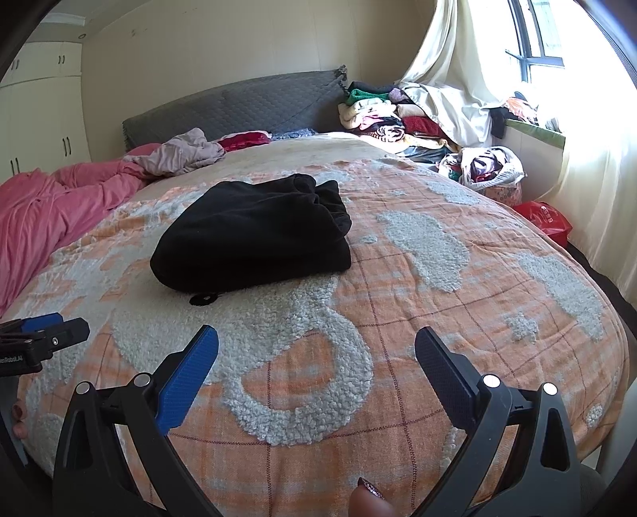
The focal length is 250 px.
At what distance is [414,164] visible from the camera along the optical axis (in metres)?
0.611

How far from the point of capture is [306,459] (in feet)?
0.331

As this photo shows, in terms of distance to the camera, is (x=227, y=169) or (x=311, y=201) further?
(x=227, y=169)

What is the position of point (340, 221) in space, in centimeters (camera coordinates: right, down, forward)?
(2.0, -3.4, 20.6)

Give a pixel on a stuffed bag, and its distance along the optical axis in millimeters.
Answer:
(485, 167), 1081 millimeters

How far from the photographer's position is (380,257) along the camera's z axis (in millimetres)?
234

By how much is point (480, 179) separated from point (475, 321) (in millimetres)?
1353

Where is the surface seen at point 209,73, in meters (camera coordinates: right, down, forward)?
(-1.022, -1.781, 1.646)

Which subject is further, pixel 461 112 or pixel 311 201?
pixel 461 112

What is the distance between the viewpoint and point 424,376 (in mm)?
128

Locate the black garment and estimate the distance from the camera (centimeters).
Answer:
[254, 235], 20.3 centimeters

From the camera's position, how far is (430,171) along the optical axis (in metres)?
0.542

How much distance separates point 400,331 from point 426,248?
0.115 meters

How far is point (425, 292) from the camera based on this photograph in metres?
0.192

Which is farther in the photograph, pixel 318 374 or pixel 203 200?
pixel 203 200

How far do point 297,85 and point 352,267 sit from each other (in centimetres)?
212.7

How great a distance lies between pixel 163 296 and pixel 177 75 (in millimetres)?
2590

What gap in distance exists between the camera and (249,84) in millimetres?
1685

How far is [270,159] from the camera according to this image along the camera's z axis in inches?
35.41

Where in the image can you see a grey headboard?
(238, 103)

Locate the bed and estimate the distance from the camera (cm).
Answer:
(497,318), 15.5 cm
